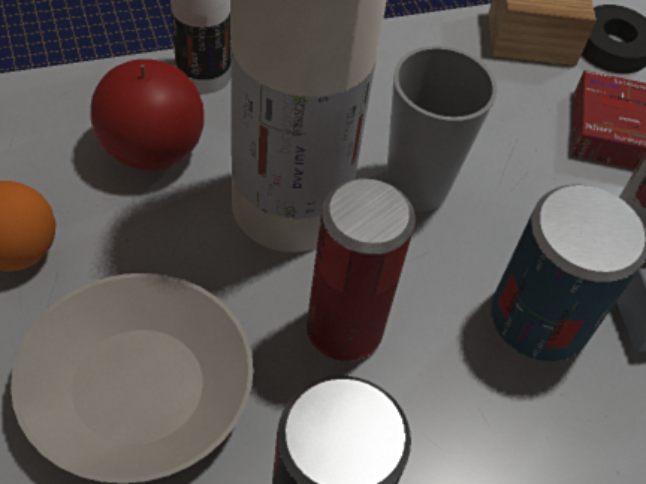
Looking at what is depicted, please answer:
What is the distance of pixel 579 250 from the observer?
0.50 m

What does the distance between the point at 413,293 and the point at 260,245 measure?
0.12m

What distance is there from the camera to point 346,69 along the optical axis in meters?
0.49

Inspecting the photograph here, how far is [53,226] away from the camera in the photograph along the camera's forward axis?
577 millimetres

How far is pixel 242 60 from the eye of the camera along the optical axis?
1.632 ft

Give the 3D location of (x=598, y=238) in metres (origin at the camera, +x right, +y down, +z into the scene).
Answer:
(0.168, -0.002, 0.510)

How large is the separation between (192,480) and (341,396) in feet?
0.48

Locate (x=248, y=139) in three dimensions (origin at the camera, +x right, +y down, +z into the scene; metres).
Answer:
(-0.046, -0.064, 0.543)

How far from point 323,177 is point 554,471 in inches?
9.52

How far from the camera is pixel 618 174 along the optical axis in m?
0.69

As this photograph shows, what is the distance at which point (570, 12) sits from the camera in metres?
0.73

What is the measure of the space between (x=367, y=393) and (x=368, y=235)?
0.09 meters

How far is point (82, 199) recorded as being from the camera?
0.63 m

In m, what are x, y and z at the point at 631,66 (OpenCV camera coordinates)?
(0.277, -0.158, 0.761)

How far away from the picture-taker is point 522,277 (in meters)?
0.54

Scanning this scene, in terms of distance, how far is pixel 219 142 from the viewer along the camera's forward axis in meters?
0.68
